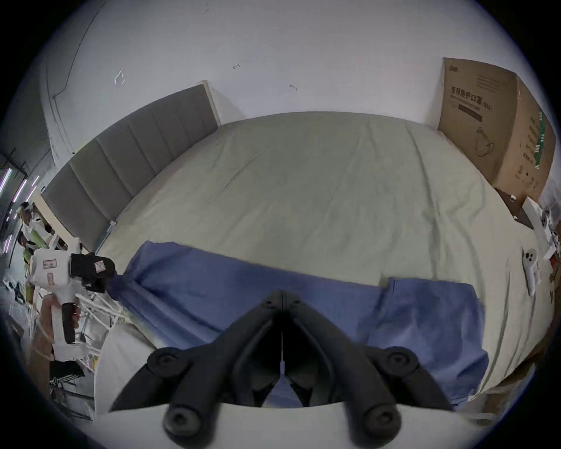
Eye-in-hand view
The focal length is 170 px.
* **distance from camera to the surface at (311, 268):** 230mm
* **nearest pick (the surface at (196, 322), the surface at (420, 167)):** the surface at (196, 322)
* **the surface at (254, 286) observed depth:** 224mm
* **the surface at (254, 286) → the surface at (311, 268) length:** 85mm
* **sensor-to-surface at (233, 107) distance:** 932mm
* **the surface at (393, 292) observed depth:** 178mm
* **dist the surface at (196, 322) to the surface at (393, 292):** 278mm
